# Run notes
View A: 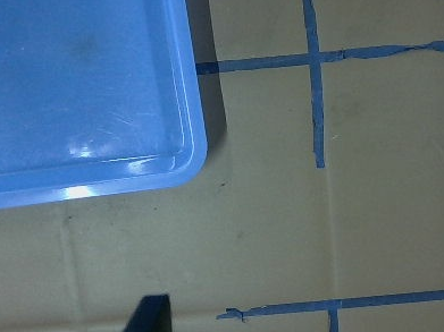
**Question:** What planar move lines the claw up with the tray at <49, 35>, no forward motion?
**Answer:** 0.224 m to the left, then 0.093 m up

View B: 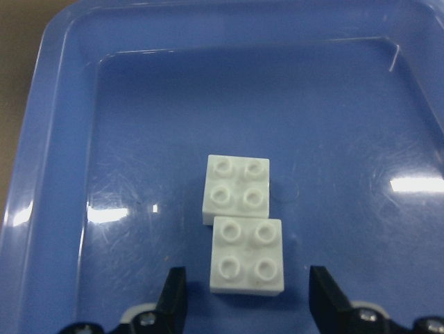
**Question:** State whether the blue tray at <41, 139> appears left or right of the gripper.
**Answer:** left

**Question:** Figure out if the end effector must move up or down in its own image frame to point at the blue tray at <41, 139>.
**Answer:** up

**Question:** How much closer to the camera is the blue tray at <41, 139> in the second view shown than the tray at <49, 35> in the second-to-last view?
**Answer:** 0.305 m

